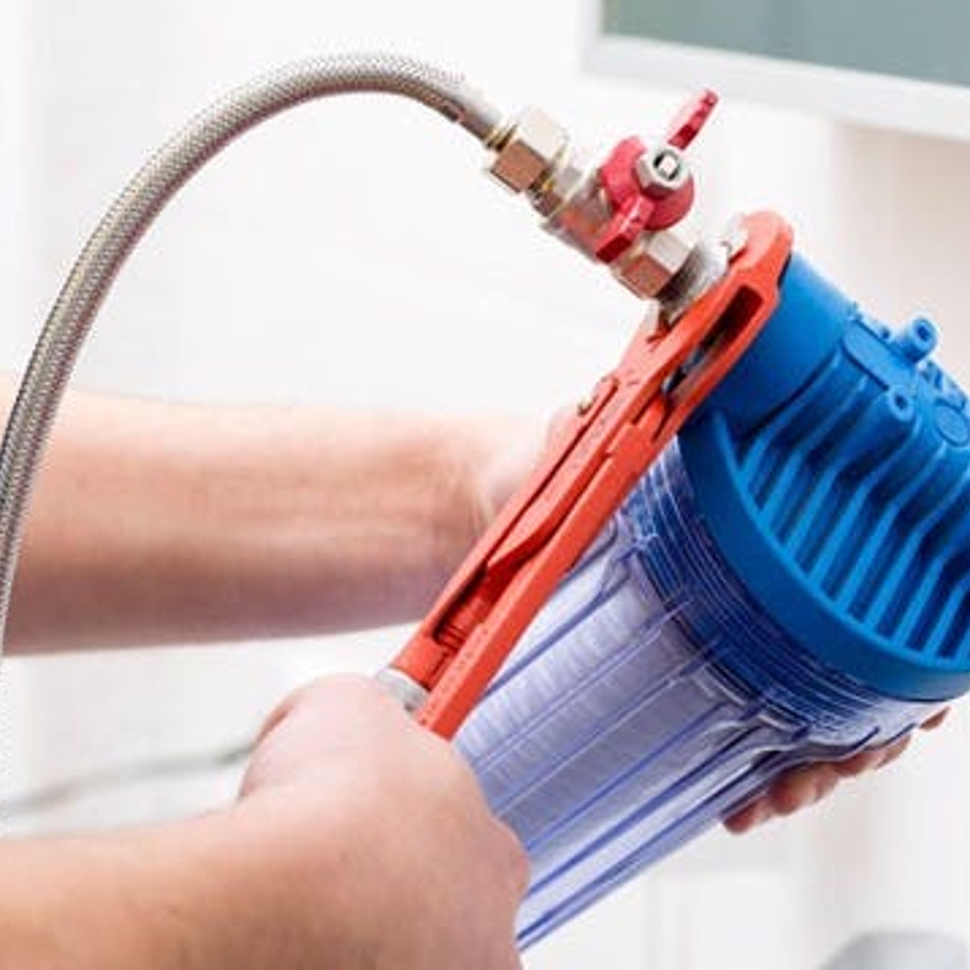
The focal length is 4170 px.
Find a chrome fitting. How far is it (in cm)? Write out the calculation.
Pixel: (551, 177)
Endpoints: (510, 120), (597, 245)
Size in pixels = sqrt((597 - 510)**2 + (245 - 120)**2) = 152 px
Real size ~ 5.3 cm
Distance from the camera = focal length * real size / size in pixels = 4170 * 5.3 / 152 = 145.4 cm
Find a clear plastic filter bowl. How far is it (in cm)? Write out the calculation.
Pixel: (651, 708)
Endpoints: (521, 941), (749, 594)
Size in pixels = sqrt((749 - 521)**2 + (941 - 594)**2) = 415 px
Real size ~ 15.1 cm
Distance from the camera = focal length * real size / size in pixels = 4170 * 15.1 / 415 = 151.7 cm
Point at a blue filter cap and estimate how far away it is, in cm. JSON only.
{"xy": [892, 510], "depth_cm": 145.7}
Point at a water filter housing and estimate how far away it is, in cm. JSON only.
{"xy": [784, 597], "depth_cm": 145.1}
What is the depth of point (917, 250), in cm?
189.6
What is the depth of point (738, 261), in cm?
145.2
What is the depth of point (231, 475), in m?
1.786
